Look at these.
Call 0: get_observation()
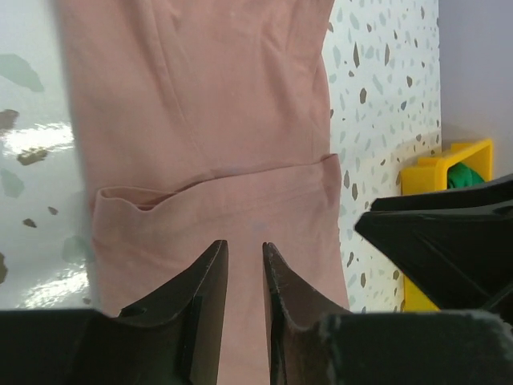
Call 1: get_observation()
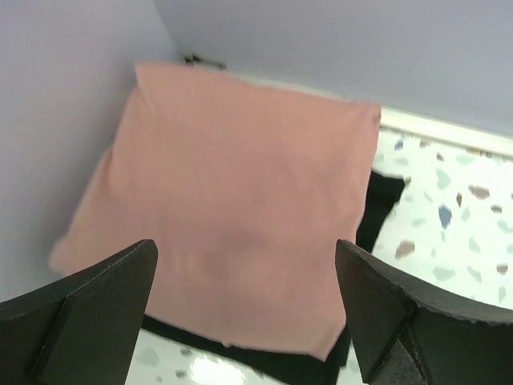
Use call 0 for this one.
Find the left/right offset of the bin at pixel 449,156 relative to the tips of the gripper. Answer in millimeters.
About 263mm to the right, I think.
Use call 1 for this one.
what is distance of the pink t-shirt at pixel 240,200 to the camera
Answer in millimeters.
262mm, roughly.
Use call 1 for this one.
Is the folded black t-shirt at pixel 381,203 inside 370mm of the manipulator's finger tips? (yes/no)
Yes.
